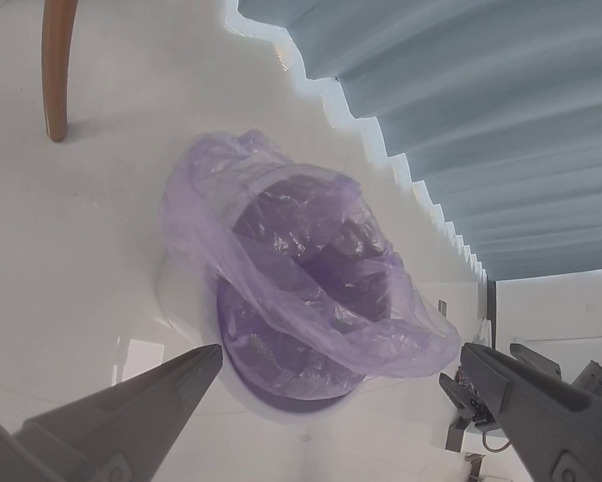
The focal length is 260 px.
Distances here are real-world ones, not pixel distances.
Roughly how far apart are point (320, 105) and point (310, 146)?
14.0 centimetres

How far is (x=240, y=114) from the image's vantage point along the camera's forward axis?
454 mm

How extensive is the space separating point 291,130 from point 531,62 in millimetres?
631

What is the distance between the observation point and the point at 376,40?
425 millimetres

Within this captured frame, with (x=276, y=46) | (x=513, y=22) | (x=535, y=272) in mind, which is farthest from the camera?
(x=535, y=272)

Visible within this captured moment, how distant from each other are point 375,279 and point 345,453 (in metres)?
0.56

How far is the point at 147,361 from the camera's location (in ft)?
1.03

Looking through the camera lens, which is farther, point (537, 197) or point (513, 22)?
point (537, 197)

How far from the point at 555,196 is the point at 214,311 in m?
1.25

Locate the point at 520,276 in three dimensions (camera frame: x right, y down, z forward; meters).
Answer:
(1.880, 0.343, 1.730)

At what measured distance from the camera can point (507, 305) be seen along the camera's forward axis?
179.0 centimetres

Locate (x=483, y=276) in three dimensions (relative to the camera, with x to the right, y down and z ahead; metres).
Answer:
(1.553, 0.330, 1.855)

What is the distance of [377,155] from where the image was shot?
781mm

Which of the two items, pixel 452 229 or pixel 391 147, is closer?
pixel 391 147

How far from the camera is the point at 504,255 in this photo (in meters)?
1.39

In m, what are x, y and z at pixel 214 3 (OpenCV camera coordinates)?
(-0.203, -0.496, 0.405)

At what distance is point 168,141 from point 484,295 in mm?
2414

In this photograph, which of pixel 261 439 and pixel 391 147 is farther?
pixel 391 147

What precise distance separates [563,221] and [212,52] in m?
1.56

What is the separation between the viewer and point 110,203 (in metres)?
0.30

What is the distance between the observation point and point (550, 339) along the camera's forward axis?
144.7 cm

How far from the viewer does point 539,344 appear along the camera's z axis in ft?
4.94

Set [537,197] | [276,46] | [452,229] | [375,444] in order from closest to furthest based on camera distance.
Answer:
[276,46], [375,444], [537,197], [452,229]
